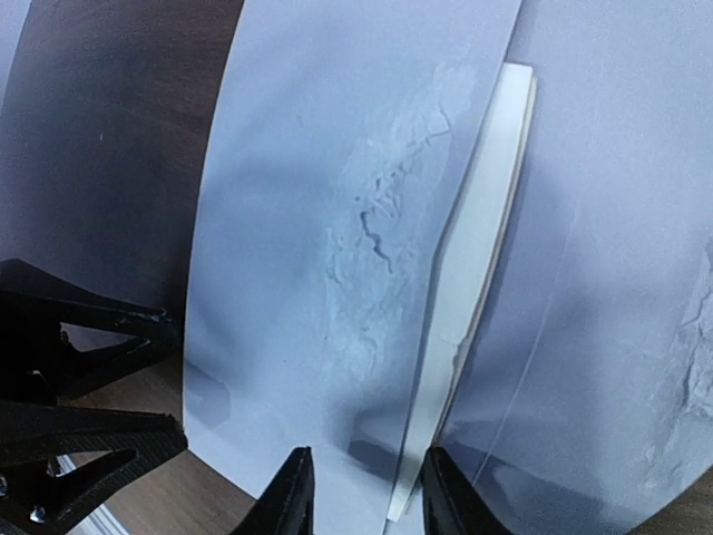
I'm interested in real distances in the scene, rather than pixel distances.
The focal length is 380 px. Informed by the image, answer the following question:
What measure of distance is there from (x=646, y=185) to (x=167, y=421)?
0.438ft

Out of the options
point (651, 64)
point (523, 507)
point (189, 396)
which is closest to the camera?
point (651, 64)

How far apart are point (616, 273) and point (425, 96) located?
0.197 feet

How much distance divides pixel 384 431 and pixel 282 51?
0.378 ft

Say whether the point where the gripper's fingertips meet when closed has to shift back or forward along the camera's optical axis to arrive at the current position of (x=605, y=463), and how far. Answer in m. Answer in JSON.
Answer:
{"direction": "back", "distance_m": 0.020}

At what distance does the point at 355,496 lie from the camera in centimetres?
10.4

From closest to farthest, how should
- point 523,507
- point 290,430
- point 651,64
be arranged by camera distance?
point 651,64 < point 523,507 < point 290,430

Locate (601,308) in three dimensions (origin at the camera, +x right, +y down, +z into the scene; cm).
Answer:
(5.2, 0.9, 7.0)

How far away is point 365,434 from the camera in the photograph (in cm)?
10.0

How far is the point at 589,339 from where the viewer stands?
0.072 m

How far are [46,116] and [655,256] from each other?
34.6cm

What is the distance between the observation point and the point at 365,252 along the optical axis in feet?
0.310

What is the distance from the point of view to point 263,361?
114mm

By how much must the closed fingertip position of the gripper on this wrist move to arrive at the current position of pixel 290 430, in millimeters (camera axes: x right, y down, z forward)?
(-25, -1, 20)

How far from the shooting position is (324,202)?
0.099 meters

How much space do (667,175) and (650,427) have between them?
2.32 inches

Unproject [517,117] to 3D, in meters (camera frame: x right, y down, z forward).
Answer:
(0.035, -0.033, 0.075)

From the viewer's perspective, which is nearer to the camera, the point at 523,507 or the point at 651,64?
the point at 651,64

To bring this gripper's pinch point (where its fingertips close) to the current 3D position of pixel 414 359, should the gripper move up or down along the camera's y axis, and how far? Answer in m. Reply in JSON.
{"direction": "up", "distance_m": 0.031}

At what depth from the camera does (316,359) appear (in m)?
0.104

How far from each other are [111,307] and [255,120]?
8.2 centimetres

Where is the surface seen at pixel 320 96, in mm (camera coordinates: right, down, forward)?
(-11, -46, 97)

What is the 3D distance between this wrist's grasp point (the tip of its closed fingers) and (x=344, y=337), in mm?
37

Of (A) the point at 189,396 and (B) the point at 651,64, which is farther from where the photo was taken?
(A) the point at 189,396

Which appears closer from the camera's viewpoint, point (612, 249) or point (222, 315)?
point (612, 249)

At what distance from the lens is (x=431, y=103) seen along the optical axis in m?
0.084

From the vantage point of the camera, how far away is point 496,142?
0.256ft
